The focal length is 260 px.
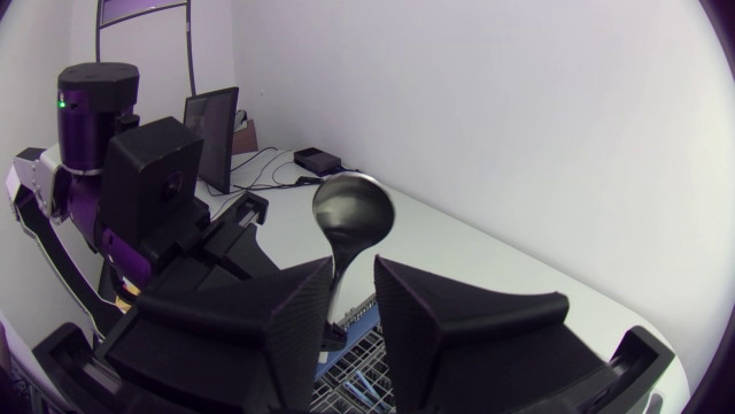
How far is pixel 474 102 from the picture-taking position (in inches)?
24.68

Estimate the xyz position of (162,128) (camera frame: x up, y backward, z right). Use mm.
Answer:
(31, -94, -91)

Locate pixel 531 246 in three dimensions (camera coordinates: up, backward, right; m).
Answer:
(-0.149, -0.607, 0.490)

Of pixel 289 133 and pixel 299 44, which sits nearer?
pixel 299 44

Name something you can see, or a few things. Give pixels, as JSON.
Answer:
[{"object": "shiny metal spoon", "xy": [354, 213]}]

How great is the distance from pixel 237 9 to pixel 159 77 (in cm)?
96.9

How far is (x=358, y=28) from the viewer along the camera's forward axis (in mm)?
844

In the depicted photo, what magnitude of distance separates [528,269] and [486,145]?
0.35 m

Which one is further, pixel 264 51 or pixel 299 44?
pixel 264 51

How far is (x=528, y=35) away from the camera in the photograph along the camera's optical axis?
0.43m

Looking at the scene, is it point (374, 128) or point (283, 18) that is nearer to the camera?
point (374, 128)

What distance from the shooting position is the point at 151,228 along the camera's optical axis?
0.10 m

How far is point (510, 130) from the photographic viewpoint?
0.57 m

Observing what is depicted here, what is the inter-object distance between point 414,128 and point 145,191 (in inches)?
32.35

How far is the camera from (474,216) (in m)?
0.74

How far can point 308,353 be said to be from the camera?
6.5 centimetres

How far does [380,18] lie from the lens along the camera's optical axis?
0.75 meters

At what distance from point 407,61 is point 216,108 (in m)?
0.71
